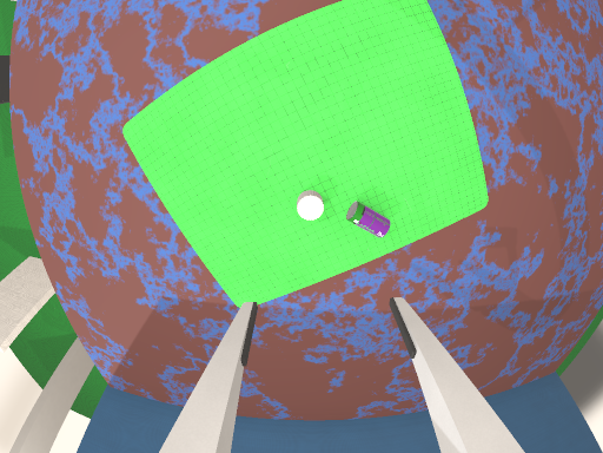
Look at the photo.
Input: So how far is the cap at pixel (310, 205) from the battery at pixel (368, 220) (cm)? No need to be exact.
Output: About 7 centimeters.
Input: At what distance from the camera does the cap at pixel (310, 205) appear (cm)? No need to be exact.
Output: About 31 centimeters.
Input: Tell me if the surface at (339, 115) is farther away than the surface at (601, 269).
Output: No.
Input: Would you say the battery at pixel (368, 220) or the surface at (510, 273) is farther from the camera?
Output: The surface at (510, 273).
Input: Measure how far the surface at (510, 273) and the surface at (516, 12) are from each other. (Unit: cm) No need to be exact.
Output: About 43 centimeters.
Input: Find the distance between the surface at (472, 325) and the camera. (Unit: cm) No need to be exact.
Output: About 45 centimeters.
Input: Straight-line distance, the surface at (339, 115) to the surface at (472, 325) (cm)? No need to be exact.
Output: About 46 centimeters.
